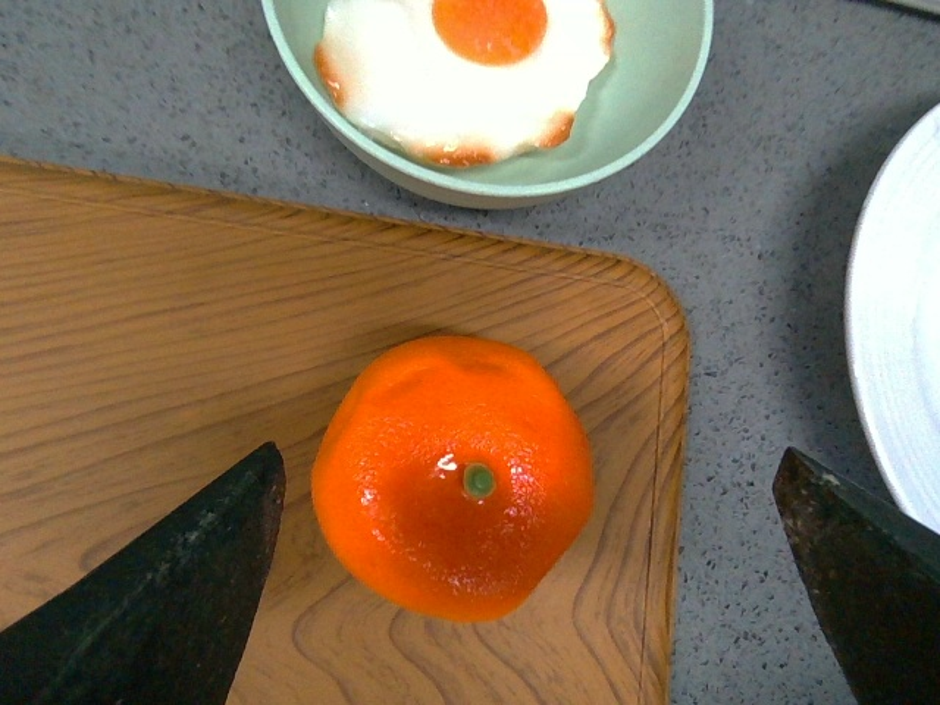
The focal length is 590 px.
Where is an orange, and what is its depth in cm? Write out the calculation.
Pixel: (451, 476)
Opposite edges: (377, 591), (532, 358)
Apparent size = √((532 − 377)² + (591 − 358)²) = 280 px
True size ≈ 6.9 cm
Depth = focal length × true size ÷ apparent size = 590 × 6.9 ÷ 280 = 14.5 cm
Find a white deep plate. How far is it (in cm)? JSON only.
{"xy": [892, 290], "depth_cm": 20.7}
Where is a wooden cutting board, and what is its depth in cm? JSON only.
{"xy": [184, 326], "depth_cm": 18.6}
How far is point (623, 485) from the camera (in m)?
0.202
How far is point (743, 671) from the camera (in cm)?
20.7
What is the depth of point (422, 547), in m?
0.134
